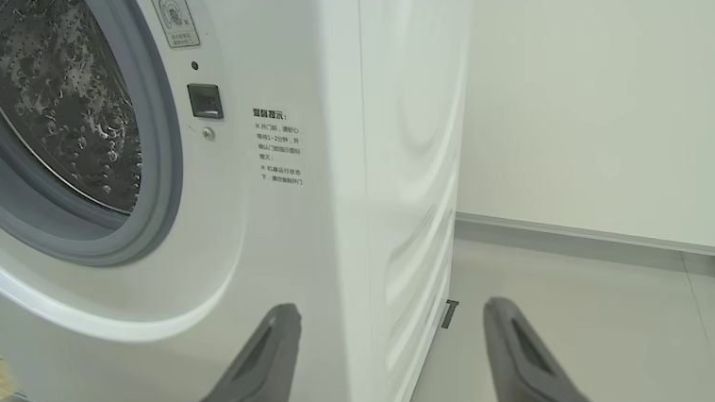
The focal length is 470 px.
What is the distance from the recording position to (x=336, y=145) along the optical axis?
28.4 centimetres

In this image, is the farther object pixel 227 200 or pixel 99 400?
pixel 99 400

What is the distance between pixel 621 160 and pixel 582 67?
0.183 m

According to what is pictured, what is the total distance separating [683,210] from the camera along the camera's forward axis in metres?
0.828

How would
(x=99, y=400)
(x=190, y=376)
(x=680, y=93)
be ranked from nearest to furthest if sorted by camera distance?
(x=190, y=376) < (x=99, y=400) < (x=680, y=93)

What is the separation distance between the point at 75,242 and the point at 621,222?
87.2 centimetres

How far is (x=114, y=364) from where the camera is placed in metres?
0.499

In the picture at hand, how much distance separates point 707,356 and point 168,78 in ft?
2.753

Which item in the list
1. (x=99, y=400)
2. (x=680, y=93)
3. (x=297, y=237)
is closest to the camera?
(x=297, y=237)

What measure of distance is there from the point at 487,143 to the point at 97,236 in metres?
0.661

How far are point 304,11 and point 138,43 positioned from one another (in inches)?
5.00

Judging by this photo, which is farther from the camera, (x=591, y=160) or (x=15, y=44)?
(x=591, y=160)

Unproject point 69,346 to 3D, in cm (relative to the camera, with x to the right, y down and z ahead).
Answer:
(-31.4, 15.9, 51.7)

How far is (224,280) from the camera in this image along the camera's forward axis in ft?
1.270

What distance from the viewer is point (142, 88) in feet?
1.070

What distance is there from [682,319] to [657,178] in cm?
25.4

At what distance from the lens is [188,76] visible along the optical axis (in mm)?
315

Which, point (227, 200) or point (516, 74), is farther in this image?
point (516, 74)

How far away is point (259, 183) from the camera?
12.22 inches

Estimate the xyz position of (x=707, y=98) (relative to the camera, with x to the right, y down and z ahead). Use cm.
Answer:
(56.9, -16.9, 74.1)

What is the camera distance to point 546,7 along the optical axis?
75.7 centimetres

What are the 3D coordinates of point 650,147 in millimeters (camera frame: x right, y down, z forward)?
(509, -94, 798)

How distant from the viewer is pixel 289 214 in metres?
0.313
